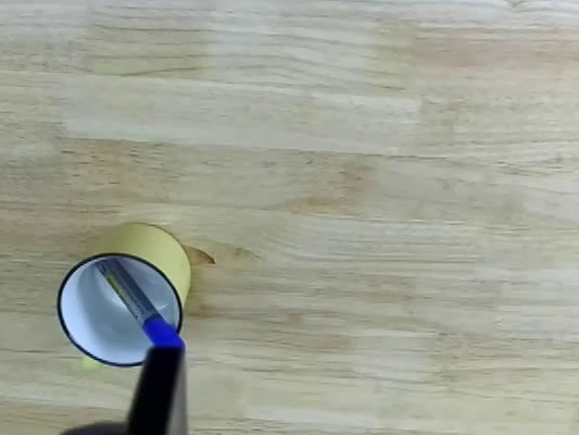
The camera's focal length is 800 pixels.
Q: From this vantage point, how far off is point 51,219? Measure in meters.
A: About 0.668 m.
Q: Distance from point 51,219 to point 420,165? Measure in meters.
A: approx 0.309 m
Q: How far back from the lens is point 159,76? Measure in meters.
A: Point 159,76 sits about 0.627 m away.
Q: Could you estimate how far point 51,369 is from the camera? Measure in meters.
A: The camera is 0.716 m from point 51,369.
Q: Say the depth of point 360,320. Measure in meters.
A: It's 0.690 m away.
Q: Checking: how far is point 420,165 from my camera right now? Measure in meters.
A: That's 0.644 m.
Q: Checking: how far is point 448,237 from my camera right now? Measure in meters.
A: Its depth is about 0.663 m.
